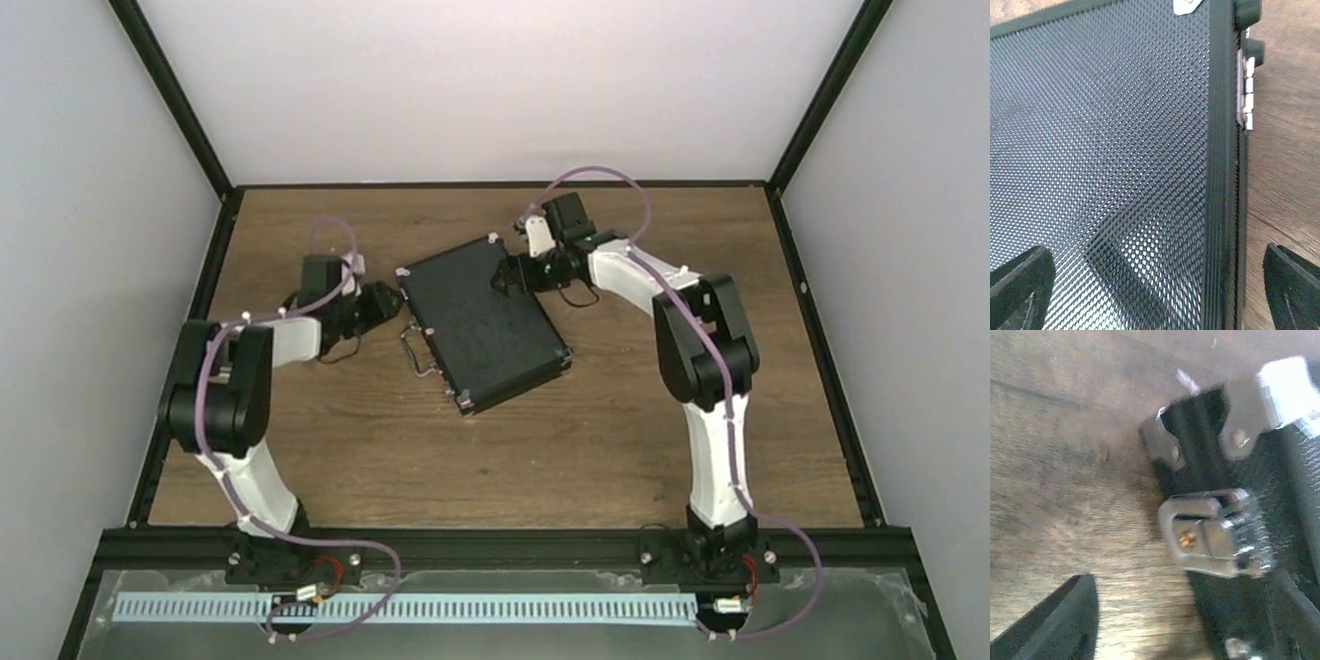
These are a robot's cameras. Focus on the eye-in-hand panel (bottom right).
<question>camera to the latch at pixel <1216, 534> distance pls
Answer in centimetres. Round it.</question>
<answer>10 cm</answer>
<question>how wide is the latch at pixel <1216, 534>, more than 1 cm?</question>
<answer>yes</answer>
